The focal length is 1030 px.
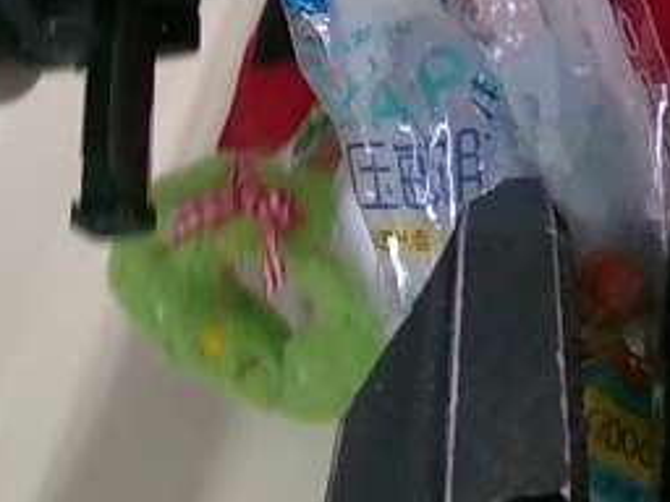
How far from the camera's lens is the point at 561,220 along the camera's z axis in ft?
0.280

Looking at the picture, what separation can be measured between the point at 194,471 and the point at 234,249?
7.3 centimetres

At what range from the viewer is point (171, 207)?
0.723 feet

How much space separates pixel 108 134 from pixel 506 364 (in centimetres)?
14.1

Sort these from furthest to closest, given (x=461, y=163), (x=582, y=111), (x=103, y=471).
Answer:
(x=103, y=471)
(x=461, y=163)
(x=582, y=111)

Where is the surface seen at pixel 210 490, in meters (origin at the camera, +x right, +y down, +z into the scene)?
(-0.029, 0.056, 0.255)

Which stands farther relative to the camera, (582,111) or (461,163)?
(461,163)

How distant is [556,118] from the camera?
0.290ft

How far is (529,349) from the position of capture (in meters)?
0.067

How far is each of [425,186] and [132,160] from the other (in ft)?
0.302

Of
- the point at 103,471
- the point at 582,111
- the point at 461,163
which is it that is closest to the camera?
the point at 582,111

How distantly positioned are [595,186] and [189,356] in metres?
0.155

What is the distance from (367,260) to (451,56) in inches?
1.45

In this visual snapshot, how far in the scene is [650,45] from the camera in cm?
8.3

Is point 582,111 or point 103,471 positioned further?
point 103,471

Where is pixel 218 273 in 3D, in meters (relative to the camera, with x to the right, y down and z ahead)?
(-0.024, 0.004, 0.219)

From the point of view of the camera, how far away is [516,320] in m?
0.070

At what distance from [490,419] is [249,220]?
0.149 metres

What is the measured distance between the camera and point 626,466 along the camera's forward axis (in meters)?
0.085

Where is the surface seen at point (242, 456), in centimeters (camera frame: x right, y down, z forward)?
(-2.1, 4.8, 25.1)

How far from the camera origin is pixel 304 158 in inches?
8.03

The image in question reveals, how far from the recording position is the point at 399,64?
11.7 centimetres
